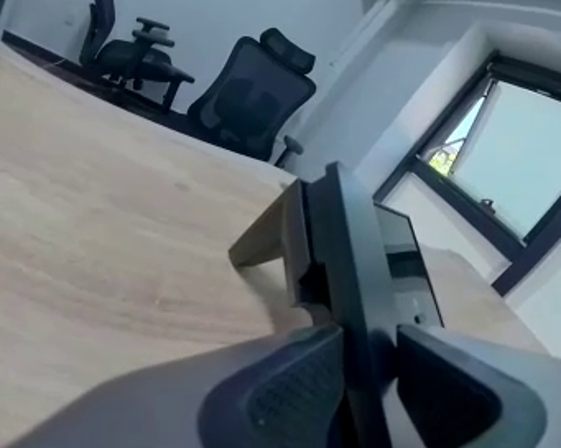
Query: What's the z-distance of point x=426, y=218 from the camera (cm)?
Result: 114.1 cm
Query: What's the z-distance of point x=326, y=203 from the camera (cm)?
Result: 11.7 cm
Query: What's the z-distance of point x=497, y=121 from the camera (cm)?
Result: 97.1 cm
Query: What's the z-distance of the narrow black handset @ x=341, y=249 from the camera (cm)?
Result: 10.4 cm
Query: What's the z-distance of point x=395, y=22 from the camera (cm)?
Result: 132.4 cm
